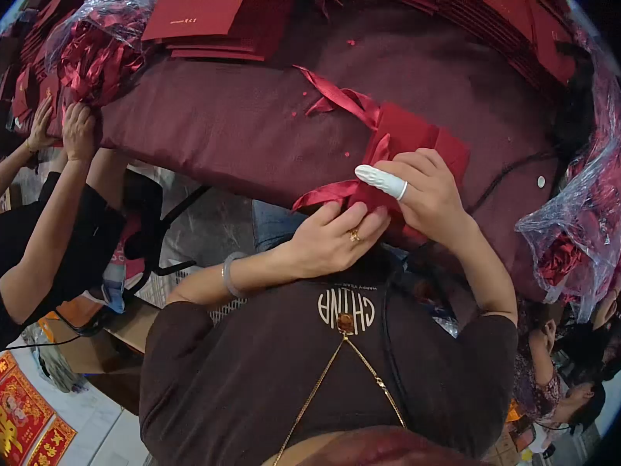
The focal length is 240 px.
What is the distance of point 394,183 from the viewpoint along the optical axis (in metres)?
0.209

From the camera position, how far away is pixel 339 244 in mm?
241

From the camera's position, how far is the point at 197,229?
1.139m

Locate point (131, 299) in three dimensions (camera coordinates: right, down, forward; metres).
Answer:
(-0.649, 0.242, 0.663)

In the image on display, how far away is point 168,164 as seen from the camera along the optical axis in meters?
0.286

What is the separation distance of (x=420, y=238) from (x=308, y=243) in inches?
6.64

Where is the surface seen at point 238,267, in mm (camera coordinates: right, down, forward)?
(-93, 45, 297)

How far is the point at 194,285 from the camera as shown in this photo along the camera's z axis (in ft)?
1.077

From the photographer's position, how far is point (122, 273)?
57.6 cm

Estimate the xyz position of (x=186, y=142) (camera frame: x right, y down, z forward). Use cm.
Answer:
(-16.6, -12.5, 27.5)

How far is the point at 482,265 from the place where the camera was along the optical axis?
255 mm

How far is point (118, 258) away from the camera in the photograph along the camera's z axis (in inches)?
21.83

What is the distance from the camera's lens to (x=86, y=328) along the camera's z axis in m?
0.467
